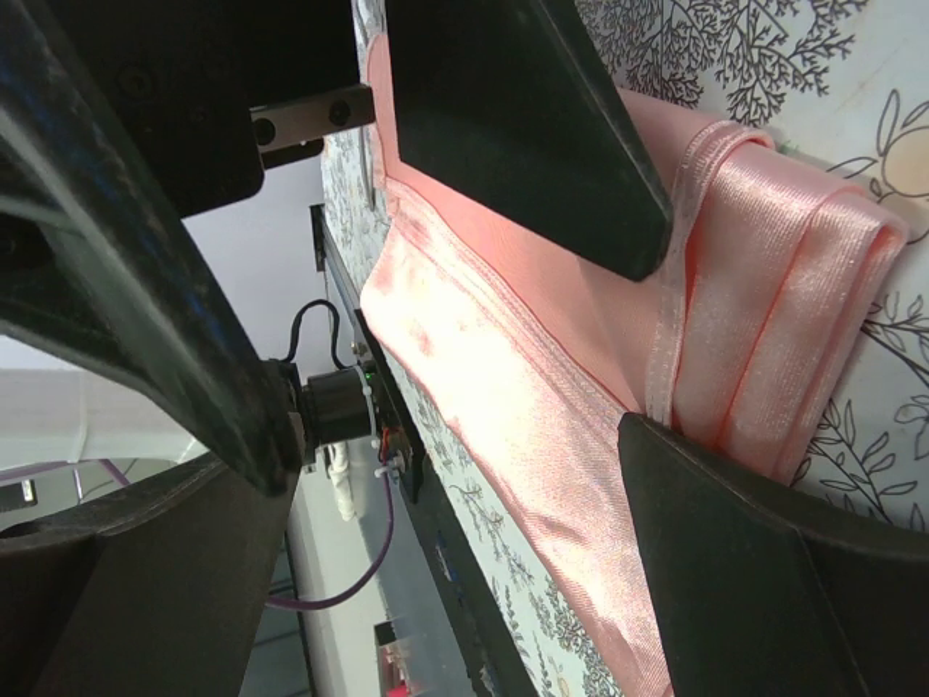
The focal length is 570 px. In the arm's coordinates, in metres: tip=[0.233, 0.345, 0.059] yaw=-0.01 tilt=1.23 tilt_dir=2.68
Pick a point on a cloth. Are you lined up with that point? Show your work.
Cloth: pixel (530, 344)
Where the gripper would land if lowered straight down: (592, 399)
Offset right in the image ≈ -0.036 m
Offset up in the image ≈ 0.003 m
Image right, in the arm's axes = (cos(yaw), sin(yaw)) = (cos(-0.01), sin(-0.01)) = (1.000, -0.010)
Image up, in the arm's axes = (-sin(yaw), cos(yaw)) = (0.010, 1.000)
Move = offset right · image right + offset up · image up = -0.036 · (1.000, -0.010) + 0.003 · (0.010, 1.000) = (-0.036, 0.003) m
Goal = tip + move = (0.233, 0.345) + (-0.036, 0.003) = (0.197, 0.348) m
Length of the move = √((-0.036)² + 0.003²) = 0.036 m
Lined up (within 0.02 m)? 0.036 ≥ 0.02, so no
